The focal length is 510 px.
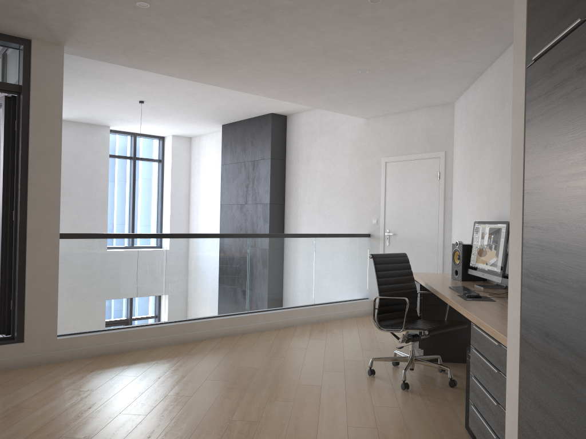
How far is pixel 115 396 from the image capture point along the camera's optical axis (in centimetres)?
352

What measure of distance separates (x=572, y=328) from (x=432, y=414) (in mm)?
1931

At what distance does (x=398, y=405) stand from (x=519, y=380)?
1533mm

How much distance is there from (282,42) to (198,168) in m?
6.81

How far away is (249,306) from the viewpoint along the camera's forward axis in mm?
5721

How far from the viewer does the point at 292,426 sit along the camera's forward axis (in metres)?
3.08

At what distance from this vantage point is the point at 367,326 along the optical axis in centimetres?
610

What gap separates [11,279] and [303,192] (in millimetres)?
4663

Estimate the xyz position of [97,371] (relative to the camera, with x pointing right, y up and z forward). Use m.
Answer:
(-1.57, -1.23, 4.08)

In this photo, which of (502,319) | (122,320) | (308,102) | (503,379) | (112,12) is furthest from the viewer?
(308,102)

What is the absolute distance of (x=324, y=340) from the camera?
5.32 m

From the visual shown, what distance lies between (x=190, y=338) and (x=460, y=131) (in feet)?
12.1

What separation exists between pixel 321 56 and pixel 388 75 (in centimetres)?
86

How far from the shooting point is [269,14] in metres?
3.57

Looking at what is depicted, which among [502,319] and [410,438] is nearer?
[502,319]

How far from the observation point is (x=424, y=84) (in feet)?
17.2

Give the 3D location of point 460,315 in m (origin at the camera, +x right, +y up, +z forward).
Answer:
(1.51, -0.86, 4.58)

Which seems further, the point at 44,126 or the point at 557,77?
the point at 44,126

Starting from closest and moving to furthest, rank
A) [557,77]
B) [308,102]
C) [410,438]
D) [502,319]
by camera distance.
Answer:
1. [557,77]
2. [502,319]
3. [410,438]
4. [308,102]

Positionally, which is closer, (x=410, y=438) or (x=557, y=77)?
(x=557, y=77)

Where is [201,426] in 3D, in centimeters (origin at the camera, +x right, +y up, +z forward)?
(-55, -125, 305)

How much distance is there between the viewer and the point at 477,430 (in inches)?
106

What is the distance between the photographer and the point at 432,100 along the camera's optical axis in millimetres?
5928
